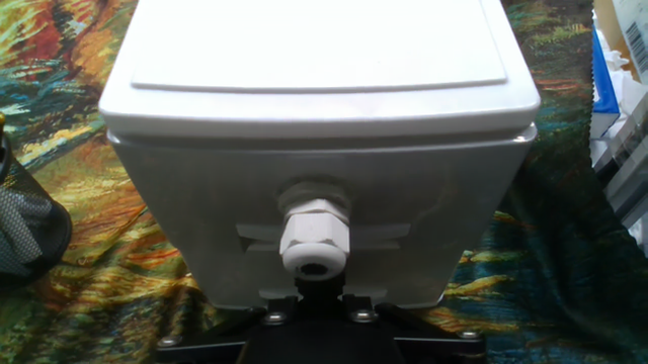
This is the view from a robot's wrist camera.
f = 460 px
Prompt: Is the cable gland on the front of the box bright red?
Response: No, the gland is white.

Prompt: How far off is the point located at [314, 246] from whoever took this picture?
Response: Approx. 17.2 cm

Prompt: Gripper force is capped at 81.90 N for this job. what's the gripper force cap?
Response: 81.90 N

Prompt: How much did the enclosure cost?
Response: Can't tell its price from the photo.

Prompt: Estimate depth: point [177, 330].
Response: Approx. 32.9 cm

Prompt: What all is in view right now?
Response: A white enclosure with a cable gland, a multicolored patterned cloth, a dark mesh container at the left, some blue and white items at the right, and the black gripper at the bottom.

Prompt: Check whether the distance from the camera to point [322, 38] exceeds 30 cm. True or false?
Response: False

